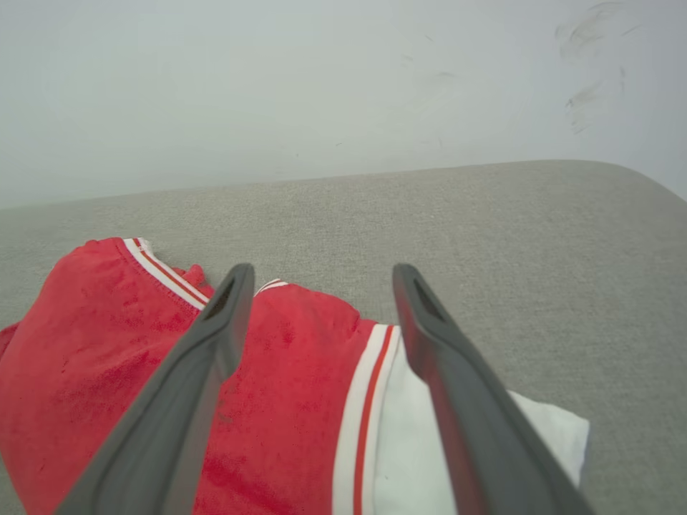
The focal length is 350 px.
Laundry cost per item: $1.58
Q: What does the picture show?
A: A gripper's two grey fingers are in front of a crumpled red and white cloth item lying on a grey surface.
Q: Camera-to-point at 562,435 range, in m? Reply in plain English.
A: The depth is 0.177 meters.
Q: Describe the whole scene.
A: A red and white fabric item with striped trim lies crumpled on a grey surface. Two blurry grey gripper fingers reach in from the bottom of the view. Behind the surface is a pale wall with a few dark scuff marks at the upper right.
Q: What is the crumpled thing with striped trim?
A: A red and white garment
Q: At what distance from the camera does the surface at 559,304 appear, in m? Reply in plain English.
A: It's 0.243 meters away.
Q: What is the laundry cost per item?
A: The laundry cost is $1.58 per item.
